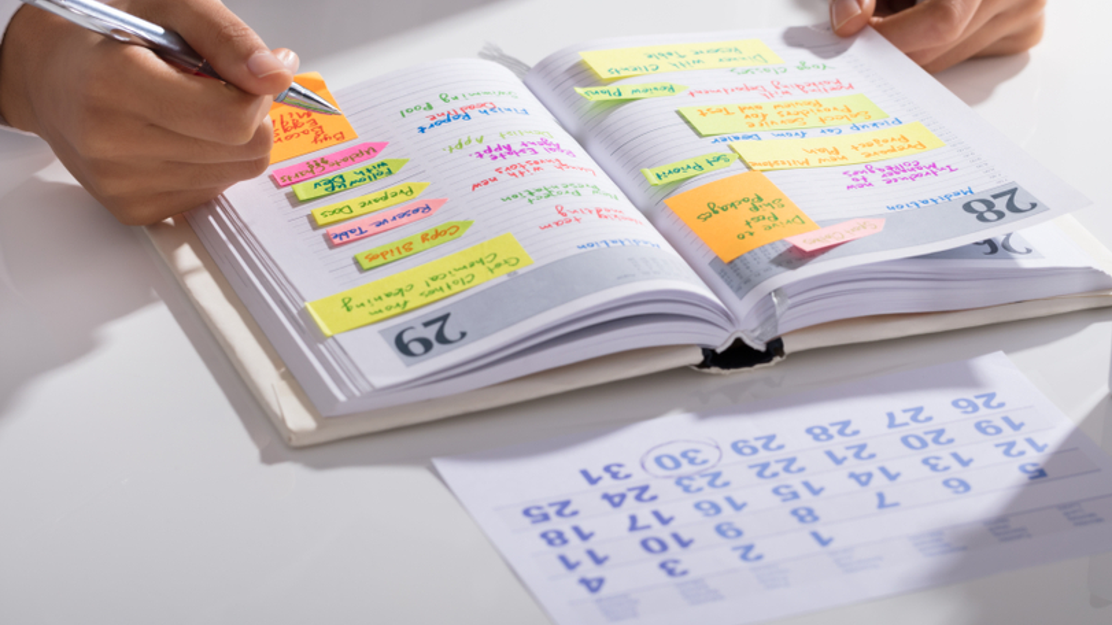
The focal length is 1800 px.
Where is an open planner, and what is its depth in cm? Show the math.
Pixel: (616, 226)
Edges: (177, 274), (1075, 192)
Apparent size = √((1075 − 177)² + (274 − 192)²) = 902 px
Real size ≈ 30.3 cm
Depth = focal length × real size / apparent size = 1800 × 30.3 / 902 = 60.5 cm
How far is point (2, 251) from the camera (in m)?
0.633
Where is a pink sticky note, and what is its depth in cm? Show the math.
Pixel: (383, 221)
Edges: (328, 239), (446, 200)
Apparent size = √((446 − 328)² + (239 − 200)²) = 124 px
Real size ≈ 4.2 cm
Depth = focal length × real size / apparent size = 1800 × 4.2 / 124 = 61.0 cm
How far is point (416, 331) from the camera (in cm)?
55.9
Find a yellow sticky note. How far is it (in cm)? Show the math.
Pixel: (417, 285)
Edges: (316, 321), (521, 250)
Apparent size = √((521 − 316)² + (321 − 250)²) = 217 px
Real size ≈ 6.9 cm
Depth = focal length × real size / apparent size = 1800 × 6.9 / 217 = 57.2 cm
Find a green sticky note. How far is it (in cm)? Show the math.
Pixel: (412, 244)
Edges: (358, 263), (473, 221)
Apparent size = √((473 − 358)² + (263 − 221)²) = 122 px
Real size ≈ 4.1 cm
Depth = focal length × real size / apparent size = 1800 × 4.1 / 122 = 60.5 cm
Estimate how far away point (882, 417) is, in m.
0.556
